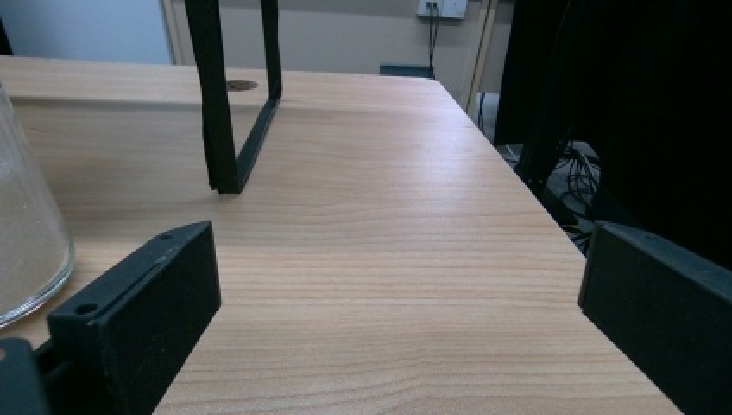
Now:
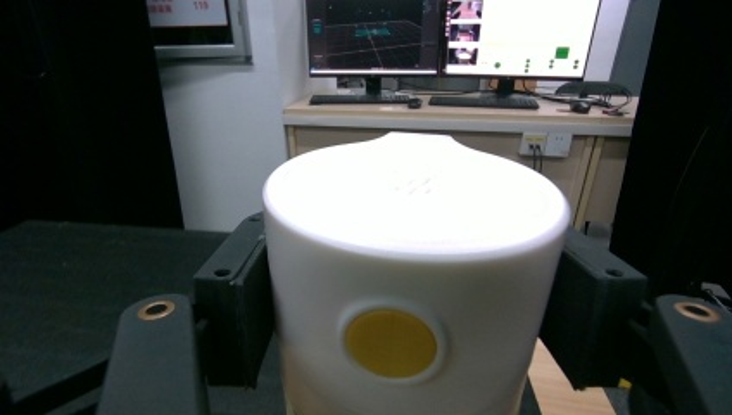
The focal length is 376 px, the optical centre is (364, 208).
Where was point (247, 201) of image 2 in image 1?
hidden
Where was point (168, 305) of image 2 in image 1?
on the gripper
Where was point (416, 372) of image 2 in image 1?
out of view
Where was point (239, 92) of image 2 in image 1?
out of view
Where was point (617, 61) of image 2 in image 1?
out of view
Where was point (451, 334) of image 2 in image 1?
moved
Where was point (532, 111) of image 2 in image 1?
out of view
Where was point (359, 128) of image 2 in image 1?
out of view
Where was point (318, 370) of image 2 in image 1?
out of view
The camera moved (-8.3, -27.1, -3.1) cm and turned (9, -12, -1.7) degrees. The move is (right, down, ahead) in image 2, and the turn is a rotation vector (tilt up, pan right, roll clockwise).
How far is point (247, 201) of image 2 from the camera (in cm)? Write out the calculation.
Match in image 1: hidden, so can't triangulate
Depth by eye ≈ 166.3 cm
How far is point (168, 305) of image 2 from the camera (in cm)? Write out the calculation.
Match in image 1: it moves with the camera, so can't triangulate
Depth by eye ≈ 6.7 cm
